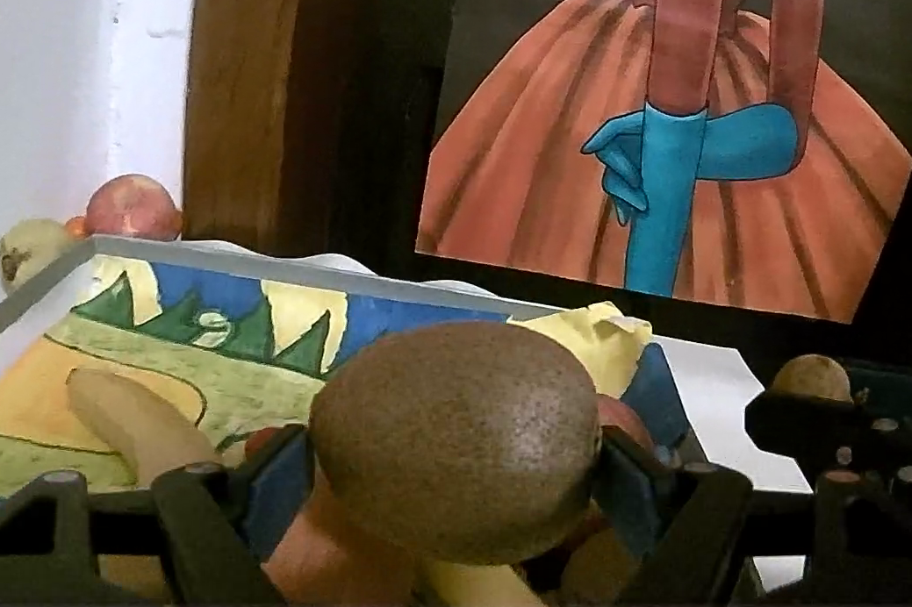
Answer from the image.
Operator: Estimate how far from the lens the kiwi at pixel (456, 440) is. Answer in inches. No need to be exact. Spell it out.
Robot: Five inches.
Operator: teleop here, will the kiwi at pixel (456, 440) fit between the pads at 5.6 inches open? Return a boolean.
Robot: True
